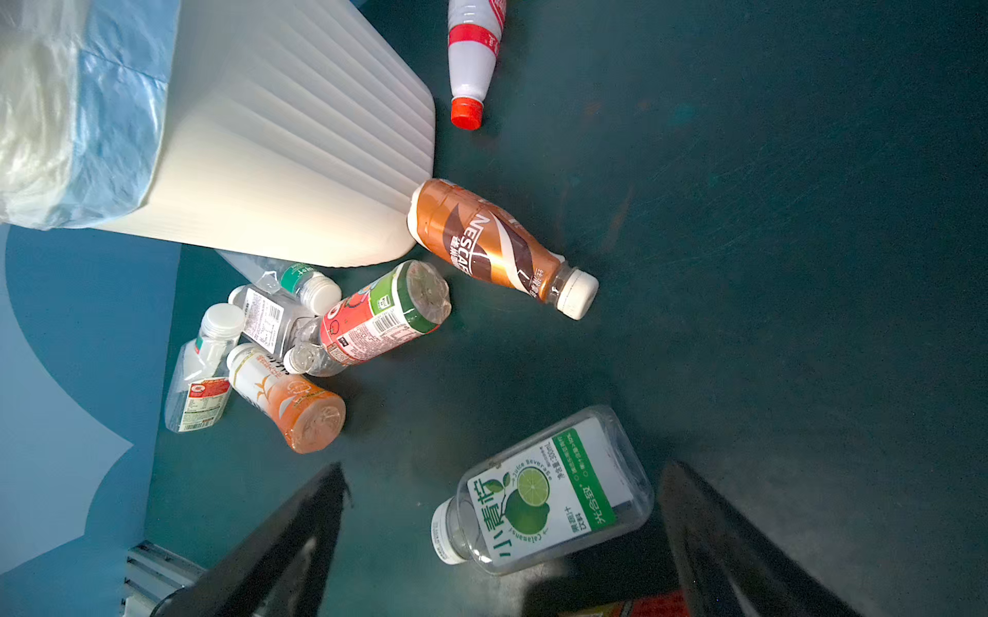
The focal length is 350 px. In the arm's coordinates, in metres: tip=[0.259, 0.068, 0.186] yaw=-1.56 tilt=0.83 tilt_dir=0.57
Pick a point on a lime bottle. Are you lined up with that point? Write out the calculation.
Lime bottle: at (561, 493)
Where the gripper would land, going straight down: (619, 409)
Error right in the picture: about -0.030 m
Error up in the picture: about -0.045 m
Picture right, in the arm's axes = (cos(yaw), sin(yaw)) = (cos(-1.56), sin(-1.56)) = (0.011, -1.000)
Picture up, in the arm's axes = (-sin(yaw), cos(yaw)) = (1.000, 0.011)
Move = error right * picture right + error up * picture up = -0.030 * (0.011, -1.000) + (-0.045) * (1.000, 0.011) = (-0.045, 0.030) m
Target = tip + move = (0.259, 0.068) + (-0.045, 0.030) = (0.214, 0.098) m
Distance to move = sqrt((-0.045)^2 + 0.030^2) = 0.054 m
Lined up (within 0.02 m)? 0.054 >= 0.02, so no
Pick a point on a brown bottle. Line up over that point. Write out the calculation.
Brown bottle: at (458, 223)
Where the gripper would land, going straight down: (619, 409)
Error right in the picture: about -0.099 m
Error up in the picture: about 0.130 m
Picture right, in the arm's axes = (cos(yaw), sin(yaw)) = (cos(-1.56), sin(-1.56)) = (0.011, -1.000)
Picture up, in the arm's axes = (-sin(yaw), cos(yaw)) = (1.000, 0.011)
Move = error right * picture right + error up * picture up = -0.099 * (0.011, -1.000) + 0.130 * (1.000, 0.011) = (0.129, 0.100) m
Target = tip + move = (0.259, 0.068) + (0.129, 0.100) = (0.388, 0.168) m
Distance to move = sqrt(0.129^2 + 0.100^2) = 0.163 m
Lined up before moving (within 0.02 m)? 0.163 >= 0.02, so no
